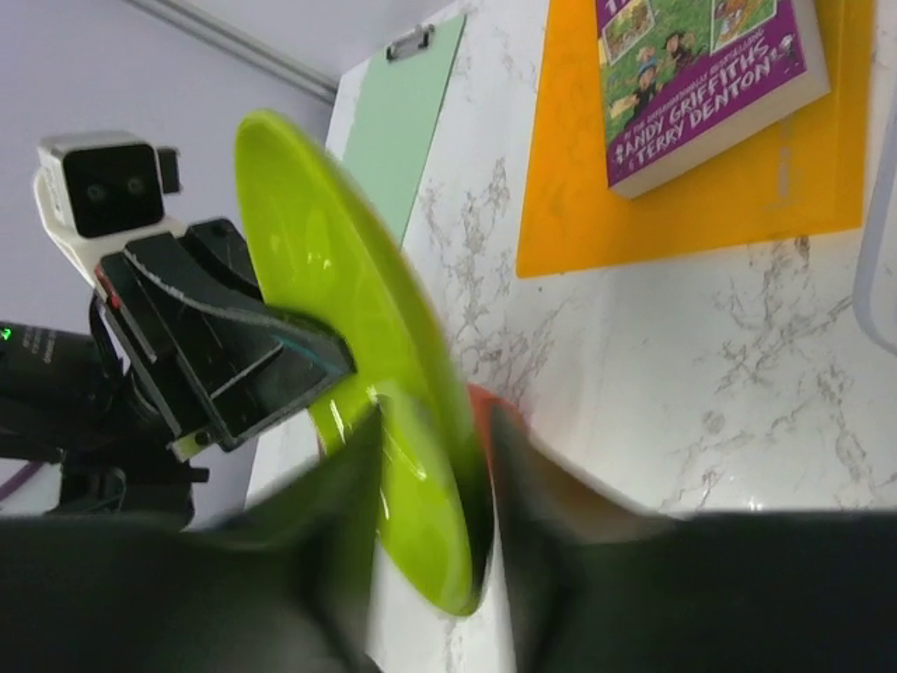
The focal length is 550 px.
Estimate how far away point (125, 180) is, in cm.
25.3
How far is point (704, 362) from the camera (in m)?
0.32
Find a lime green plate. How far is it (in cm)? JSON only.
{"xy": [328, 262], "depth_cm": 18.2}
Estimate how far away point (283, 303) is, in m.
0.21
